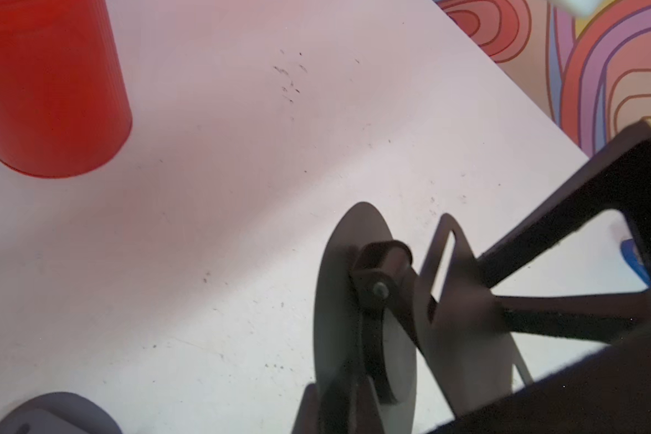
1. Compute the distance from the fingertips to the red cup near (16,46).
Approx. 231 mm.
